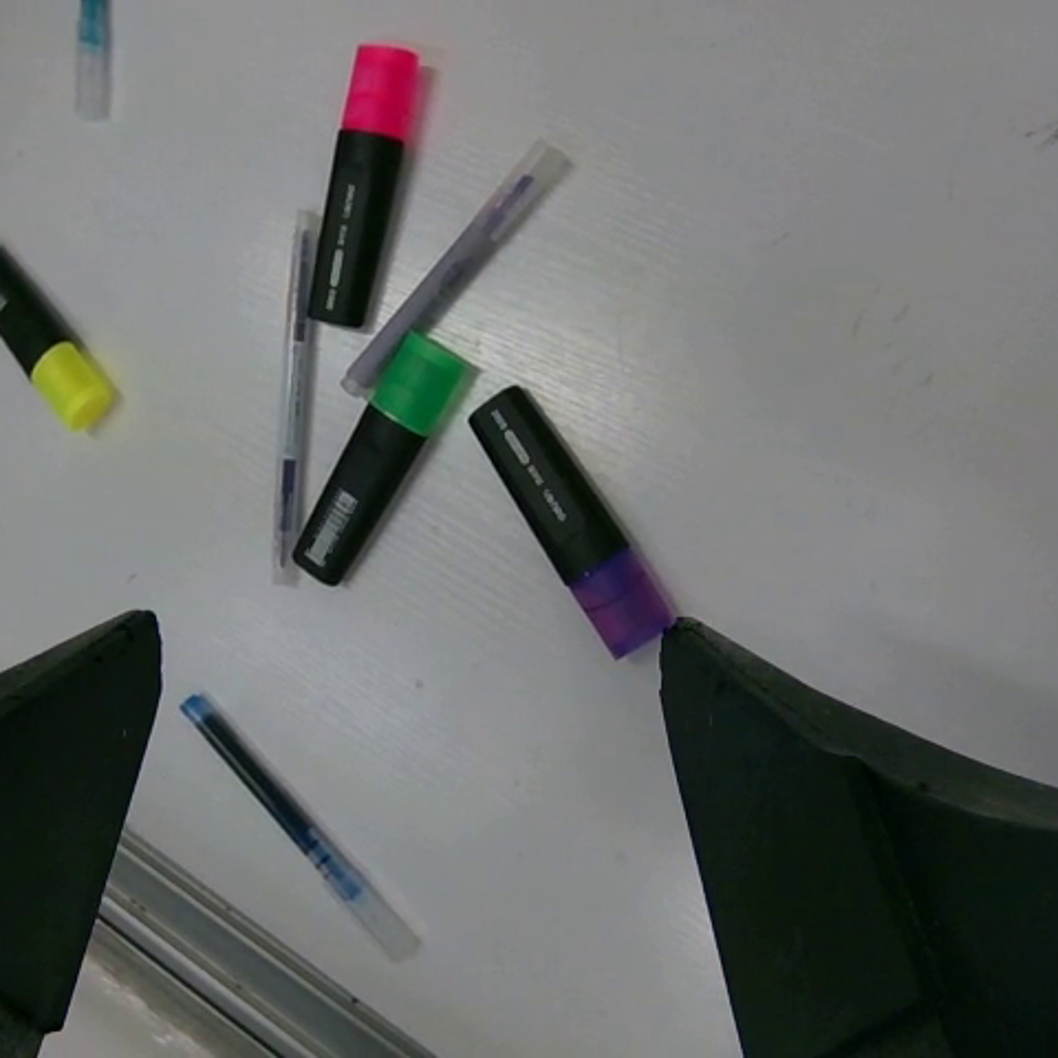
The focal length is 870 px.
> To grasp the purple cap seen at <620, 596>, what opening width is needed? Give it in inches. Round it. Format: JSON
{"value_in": 1}
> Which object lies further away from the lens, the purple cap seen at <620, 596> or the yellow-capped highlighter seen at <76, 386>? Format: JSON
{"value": "yellow-capped highlighter"}
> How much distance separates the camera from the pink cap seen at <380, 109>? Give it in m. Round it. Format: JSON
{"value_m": 0.33}
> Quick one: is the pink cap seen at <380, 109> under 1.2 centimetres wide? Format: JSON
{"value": false}
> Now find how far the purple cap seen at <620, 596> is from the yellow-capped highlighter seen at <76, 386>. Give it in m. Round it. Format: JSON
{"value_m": 0.25}
